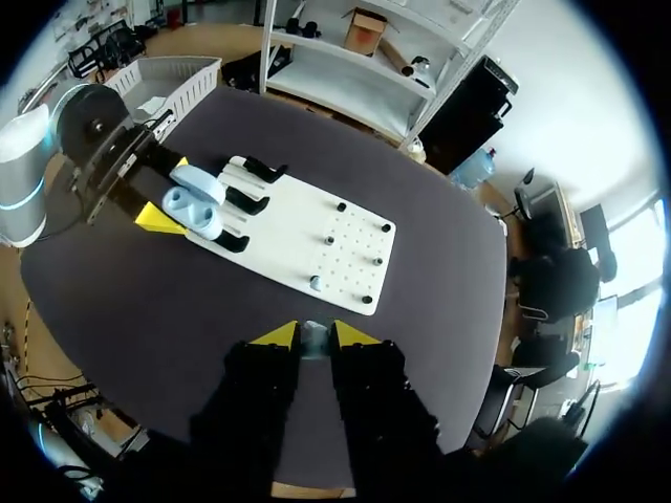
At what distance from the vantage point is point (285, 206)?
322mm

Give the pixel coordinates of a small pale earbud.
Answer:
[312, 335]

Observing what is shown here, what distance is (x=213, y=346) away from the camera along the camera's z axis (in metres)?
0.25

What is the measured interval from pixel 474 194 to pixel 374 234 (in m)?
1.88

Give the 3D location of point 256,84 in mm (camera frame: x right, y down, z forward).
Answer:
(-493, -1197, 1285)

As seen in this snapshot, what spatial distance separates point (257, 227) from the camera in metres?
0.30

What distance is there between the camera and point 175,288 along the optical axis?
254 mm

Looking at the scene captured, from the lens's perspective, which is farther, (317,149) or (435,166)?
(435,166)

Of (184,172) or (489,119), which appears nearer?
(184,172)

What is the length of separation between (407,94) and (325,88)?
69.0 cm

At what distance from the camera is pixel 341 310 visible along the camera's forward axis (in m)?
0.30

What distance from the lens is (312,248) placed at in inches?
12.32

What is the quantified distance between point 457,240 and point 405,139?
121.3 cm

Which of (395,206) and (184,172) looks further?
(395,206)

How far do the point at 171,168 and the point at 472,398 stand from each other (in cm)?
61.2

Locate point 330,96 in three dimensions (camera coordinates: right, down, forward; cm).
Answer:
(5.9, -104.7, 132.3)

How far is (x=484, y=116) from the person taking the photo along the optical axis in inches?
38.47

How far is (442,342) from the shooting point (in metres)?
0.33
